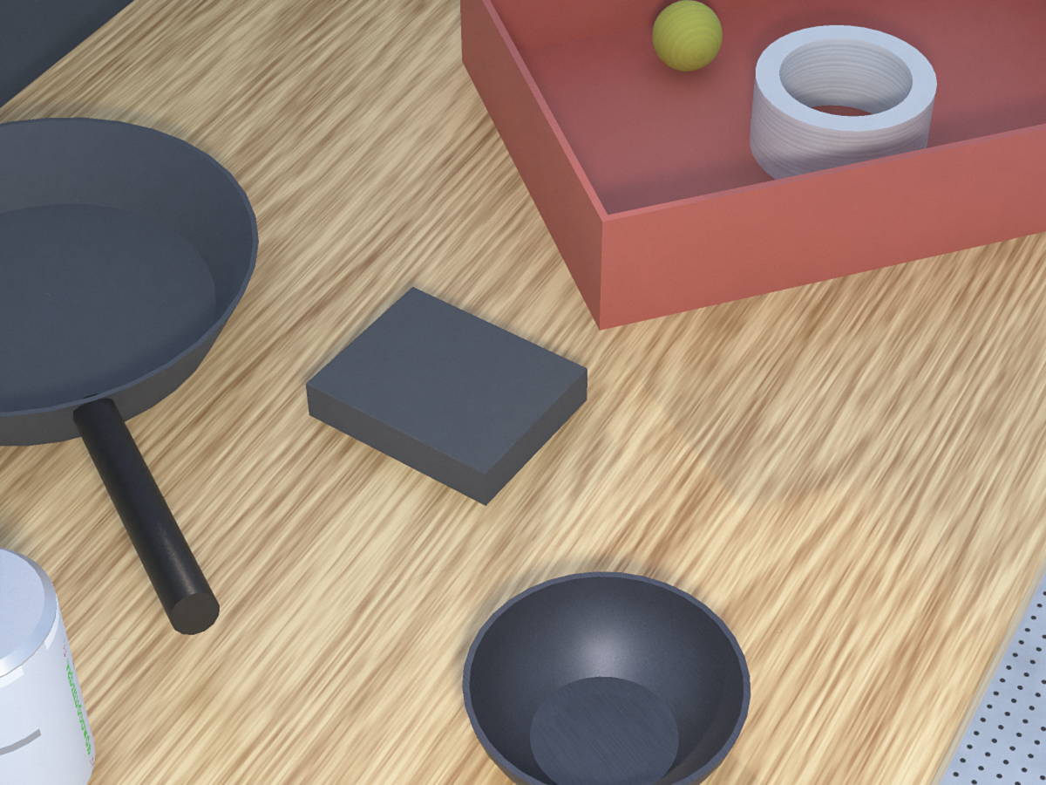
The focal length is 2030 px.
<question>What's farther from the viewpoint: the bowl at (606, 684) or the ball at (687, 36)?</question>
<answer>ball</answer>
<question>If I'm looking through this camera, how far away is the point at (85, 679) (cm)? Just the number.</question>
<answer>91.9</answer>
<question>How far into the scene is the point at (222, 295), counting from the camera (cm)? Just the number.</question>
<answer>108.8</answer>
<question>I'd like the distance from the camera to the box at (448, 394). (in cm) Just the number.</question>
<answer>101.6</answer>
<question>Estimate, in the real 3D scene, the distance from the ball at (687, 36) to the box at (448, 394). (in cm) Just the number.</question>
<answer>32.4</answer>
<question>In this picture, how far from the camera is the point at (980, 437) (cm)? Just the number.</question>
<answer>102.6</answer>
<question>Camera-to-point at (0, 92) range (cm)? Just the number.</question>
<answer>132.4</answer>
